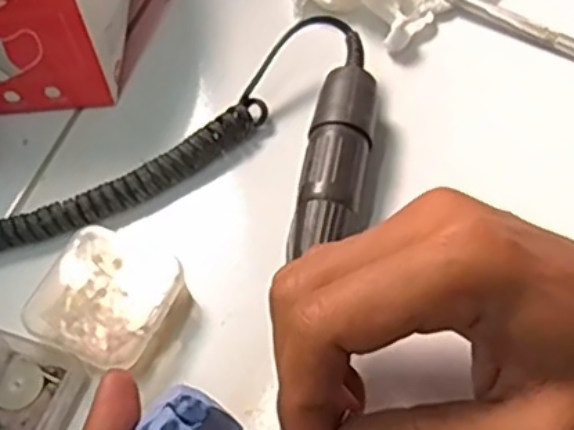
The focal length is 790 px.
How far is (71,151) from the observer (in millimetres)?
399

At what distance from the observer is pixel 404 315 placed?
220 millimetres

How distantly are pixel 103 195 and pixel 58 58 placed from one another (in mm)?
73

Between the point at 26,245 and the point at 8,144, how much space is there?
0.215 feet

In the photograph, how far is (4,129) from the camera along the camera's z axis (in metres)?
0.405

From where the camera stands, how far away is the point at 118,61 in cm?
40.6

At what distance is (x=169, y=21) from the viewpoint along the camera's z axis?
44.7cm

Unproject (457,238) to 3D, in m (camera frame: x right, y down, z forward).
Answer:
(0.047, 0.007, 0.222)

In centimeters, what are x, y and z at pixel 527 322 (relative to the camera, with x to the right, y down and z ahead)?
(6.6, 3.0, 21.9)

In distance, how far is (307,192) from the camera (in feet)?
1.137

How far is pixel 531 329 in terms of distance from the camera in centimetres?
22.0

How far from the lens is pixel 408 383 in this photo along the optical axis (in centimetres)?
31.3

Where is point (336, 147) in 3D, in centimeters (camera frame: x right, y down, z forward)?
(2.1, -2.9, 34.8)

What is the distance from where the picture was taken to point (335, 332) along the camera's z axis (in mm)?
222
